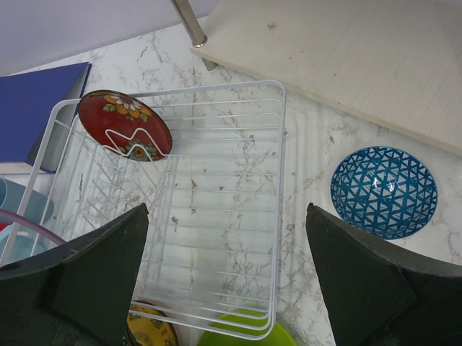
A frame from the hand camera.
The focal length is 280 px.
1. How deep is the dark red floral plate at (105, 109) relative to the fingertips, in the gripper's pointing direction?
29 cm
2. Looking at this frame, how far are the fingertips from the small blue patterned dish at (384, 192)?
31 cm
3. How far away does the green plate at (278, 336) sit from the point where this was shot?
36 cm
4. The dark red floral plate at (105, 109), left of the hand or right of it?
left
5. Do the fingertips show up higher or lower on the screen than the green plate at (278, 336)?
higher
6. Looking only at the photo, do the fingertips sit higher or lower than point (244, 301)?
higher
